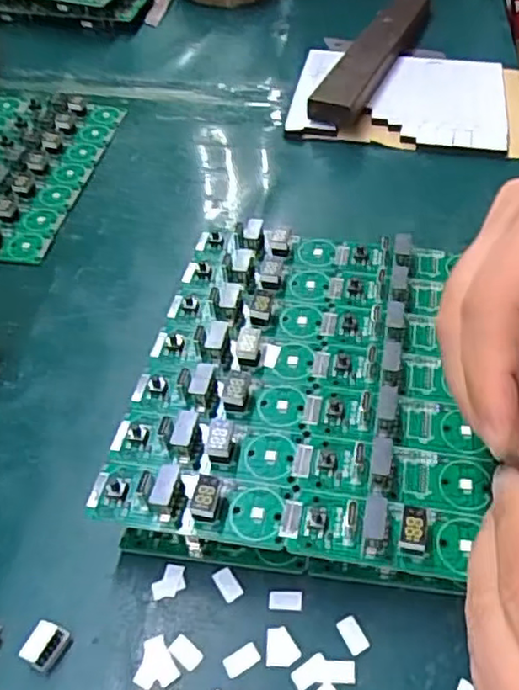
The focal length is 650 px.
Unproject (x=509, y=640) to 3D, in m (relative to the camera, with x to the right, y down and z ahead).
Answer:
(0.055, 0.065, 0.143)

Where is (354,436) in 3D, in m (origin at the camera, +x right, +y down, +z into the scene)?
(0.035, 0.033, 0.239)

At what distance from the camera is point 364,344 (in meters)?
0.26

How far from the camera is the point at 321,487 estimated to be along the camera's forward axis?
0.23 metres

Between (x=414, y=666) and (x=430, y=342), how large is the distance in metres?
0.12

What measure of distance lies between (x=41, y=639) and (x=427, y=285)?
197mm

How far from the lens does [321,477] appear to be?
0.23 metres

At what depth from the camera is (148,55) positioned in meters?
0.48

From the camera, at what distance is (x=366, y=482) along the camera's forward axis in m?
0.23

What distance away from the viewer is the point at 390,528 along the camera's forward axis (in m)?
0.22

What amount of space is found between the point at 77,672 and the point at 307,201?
0.26 m

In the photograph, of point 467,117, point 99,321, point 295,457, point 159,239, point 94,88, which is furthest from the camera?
point 94,88

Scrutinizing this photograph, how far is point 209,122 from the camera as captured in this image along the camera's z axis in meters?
0.42

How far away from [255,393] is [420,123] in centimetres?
24.2

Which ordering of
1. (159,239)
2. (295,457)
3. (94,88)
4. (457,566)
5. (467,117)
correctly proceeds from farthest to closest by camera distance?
(94,88) > (467,117) > (159,239) > (295,457) > (457,566)

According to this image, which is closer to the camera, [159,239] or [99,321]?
[99,321]

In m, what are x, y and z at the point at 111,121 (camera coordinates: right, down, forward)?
(-0.096, -0.147, 0.424)

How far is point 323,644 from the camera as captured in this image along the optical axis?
0.22 metres

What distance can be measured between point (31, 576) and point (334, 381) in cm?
12.9

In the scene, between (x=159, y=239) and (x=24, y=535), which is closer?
(x=24, y=535)

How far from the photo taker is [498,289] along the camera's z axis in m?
0.17

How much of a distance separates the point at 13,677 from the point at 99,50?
42.4 cm
